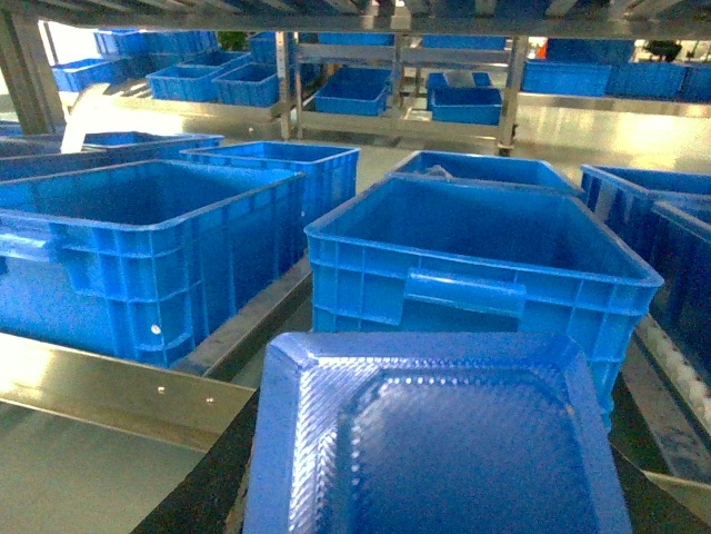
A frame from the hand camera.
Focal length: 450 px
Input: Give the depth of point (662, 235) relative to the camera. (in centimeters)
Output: about 68.2 centimeters
